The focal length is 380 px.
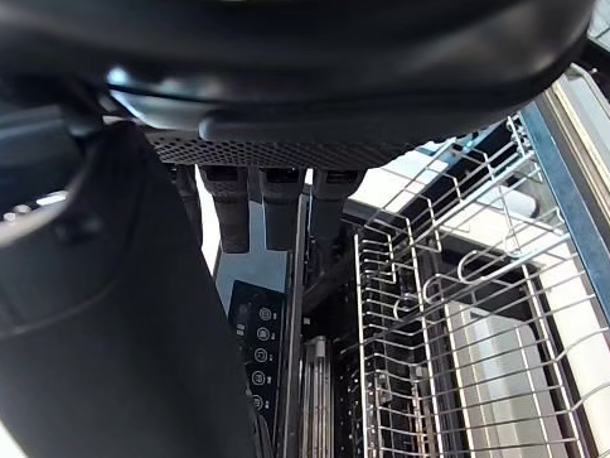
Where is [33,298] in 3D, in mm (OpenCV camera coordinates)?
(-33, 8, 44)

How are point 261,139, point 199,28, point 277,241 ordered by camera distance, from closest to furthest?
point 199,28, point 261,139, point 277,241

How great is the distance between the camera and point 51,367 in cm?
4.7

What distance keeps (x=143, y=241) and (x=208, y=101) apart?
0.022 meters

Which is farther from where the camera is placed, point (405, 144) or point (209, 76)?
point (405, 144)

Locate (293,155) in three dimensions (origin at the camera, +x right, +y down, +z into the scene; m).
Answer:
(-0.003, -0.017, 0.087)

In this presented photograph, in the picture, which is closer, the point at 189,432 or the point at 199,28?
the point at 199,28

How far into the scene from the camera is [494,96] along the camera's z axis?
5.8 cm

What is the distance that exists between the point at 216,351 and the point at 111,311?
2.5 cm

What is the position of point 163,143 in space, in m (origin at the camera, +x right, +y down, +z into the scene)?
(-0.030, -0.018, 0.077)

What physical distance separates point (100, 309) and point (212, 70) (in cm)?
3.4

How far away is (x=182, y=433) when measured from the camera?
0.063 m

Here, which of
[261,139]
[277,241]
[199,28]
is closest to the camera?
[199,28]

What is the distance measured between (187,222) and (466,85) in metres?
0.049

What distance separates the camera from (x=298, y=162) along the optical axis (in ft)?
0.294

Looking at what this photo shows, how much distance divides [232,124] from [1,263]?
3.5cm

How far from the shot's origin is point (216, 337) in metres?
0.070

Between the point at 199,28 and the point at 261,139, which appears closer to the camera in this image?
the point at 199,28

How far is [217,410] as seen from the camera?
7.0cm

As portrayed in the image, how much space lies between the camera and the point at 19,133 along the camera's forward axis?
0.044m

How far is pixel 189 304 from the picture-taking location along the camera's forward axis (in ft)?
0.204

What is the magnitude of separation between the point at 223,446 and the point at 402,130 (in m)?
0.066

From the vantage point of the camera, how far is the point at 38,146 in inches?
1.81
